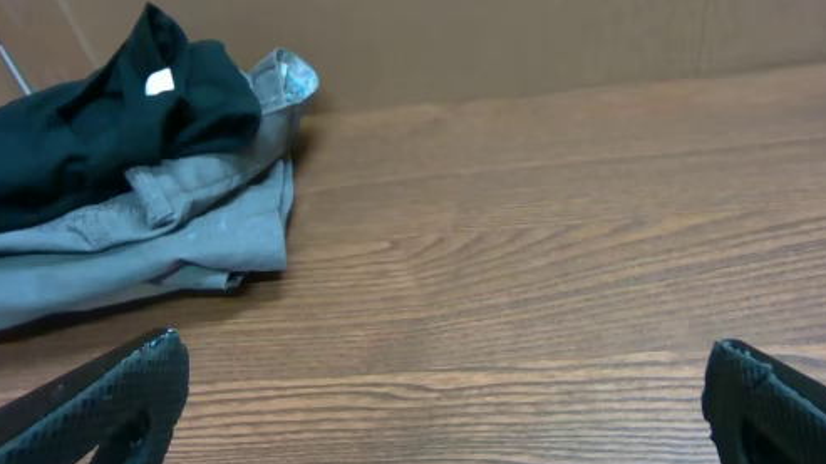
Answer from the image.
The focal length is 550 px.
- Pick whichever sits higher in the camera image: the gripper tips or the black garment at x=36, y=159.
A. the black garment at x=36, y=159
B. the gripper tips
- A
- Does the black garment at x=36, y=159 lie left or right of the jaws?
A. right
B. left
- B
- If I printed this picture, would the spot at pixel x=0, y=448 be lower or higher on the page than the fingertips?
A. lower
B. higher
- A
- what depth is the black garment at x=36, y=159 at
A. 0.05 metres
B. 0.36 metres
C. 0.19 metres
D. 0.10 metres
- B
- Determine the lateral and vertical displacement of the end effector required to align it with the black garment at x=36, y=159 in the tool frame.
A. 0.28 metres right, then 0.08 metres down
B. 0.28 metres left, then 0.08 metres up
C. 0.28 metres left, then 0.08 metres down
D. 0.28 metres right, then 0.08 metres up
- C
